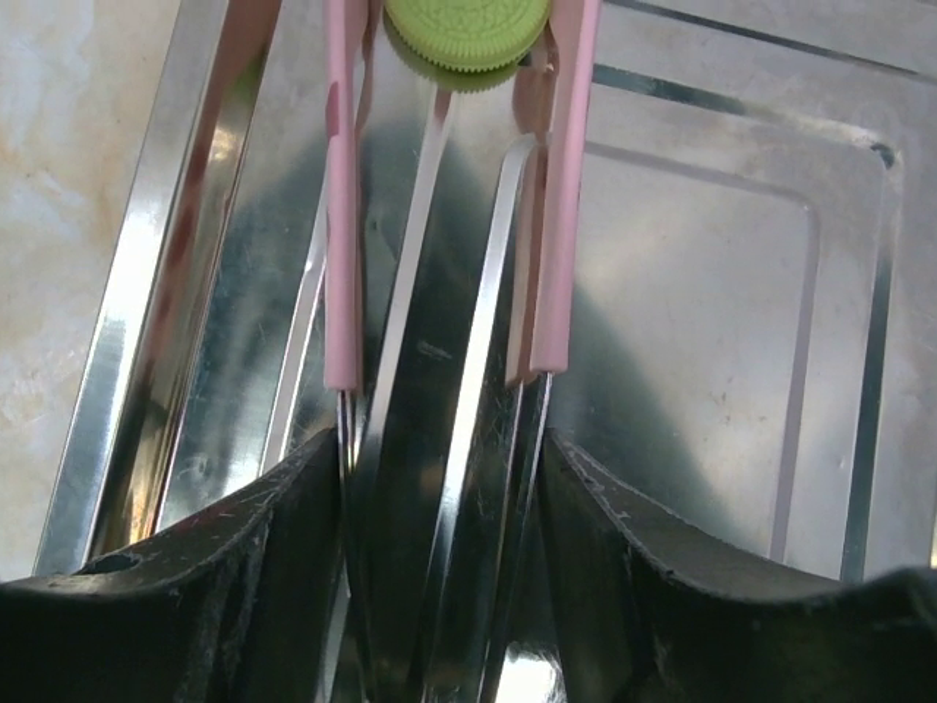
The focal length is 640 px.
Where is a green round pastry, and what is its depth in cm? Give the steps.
Pixel: (472, 35)
Edges: (400, 36), (538, 36)
Apparent size = 538 − 400 = 138 px
Actual size ≈ 3.4 cm
Distance from the camera = focal length × actual size / apparent size = 640 × 3.4 / 138 = 15.8 cm
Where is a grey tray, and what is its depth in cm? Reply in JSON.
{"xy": [816, 387], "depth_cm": 16.7}
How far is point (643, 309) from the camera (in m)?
0.165
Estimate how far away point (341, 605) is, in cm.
15.0
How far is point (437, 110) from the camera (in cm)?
16.4
